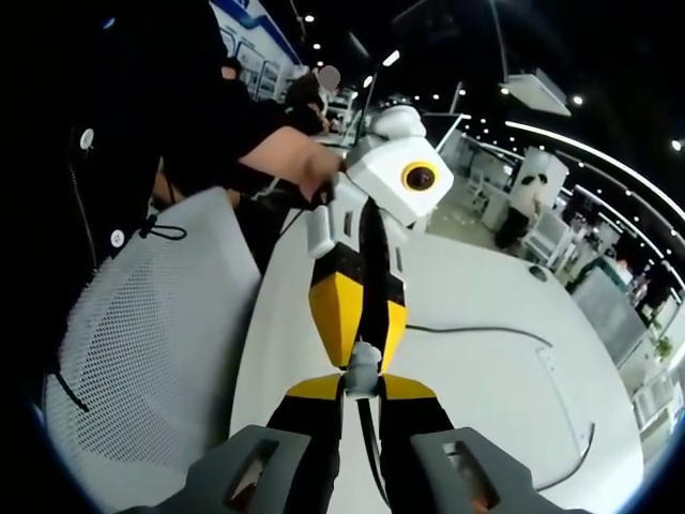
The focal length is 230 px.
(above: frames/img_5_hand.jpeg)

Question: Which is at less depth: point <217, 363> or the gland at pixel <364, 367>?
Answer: The gland at pixel <364, 367>

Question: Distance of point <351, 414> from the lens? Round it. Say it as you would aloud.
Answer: Twenty-three centimetres

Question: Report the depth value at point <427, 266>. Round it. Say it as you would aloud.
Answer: Fifty-three centimetres

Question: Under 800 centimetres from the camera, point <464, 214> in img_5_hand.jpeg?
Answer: Yes

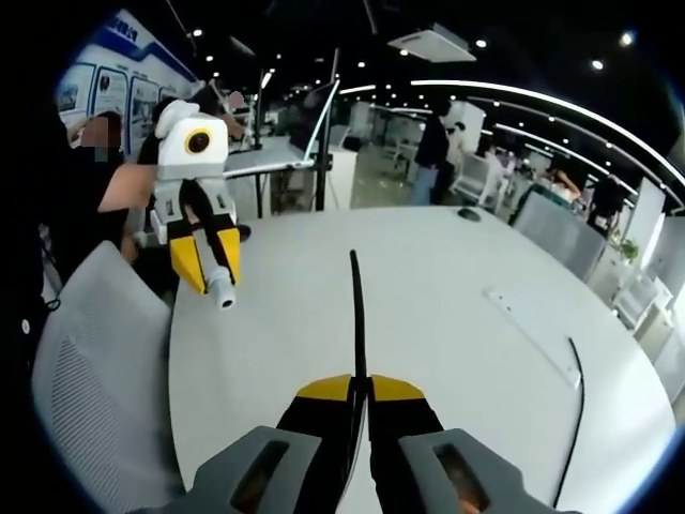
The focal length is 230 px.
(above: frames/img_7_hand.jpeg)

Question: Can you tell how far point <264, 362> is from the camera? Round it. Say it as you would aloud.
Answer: Twenty-six centimetres

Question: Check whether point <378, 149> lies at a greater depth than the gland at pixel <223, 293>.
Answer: Yes

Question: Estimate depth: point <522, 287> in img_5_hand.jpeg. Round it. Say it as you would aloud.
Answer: Fifty-nine centimetres

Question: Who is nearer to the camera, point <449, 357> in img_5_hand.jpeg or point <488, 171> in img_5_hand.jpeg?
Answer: Point <449, 357> in img_5_hand.jpeg

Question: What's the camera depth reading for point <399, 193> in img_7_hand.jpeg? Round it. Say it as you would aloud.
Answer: Three hundred forty-nine centimetres

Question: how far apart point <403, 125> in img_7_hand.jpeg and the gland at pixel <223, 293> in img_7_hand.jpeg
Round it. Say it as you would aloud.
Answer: Five hundred sixty-one centimetres

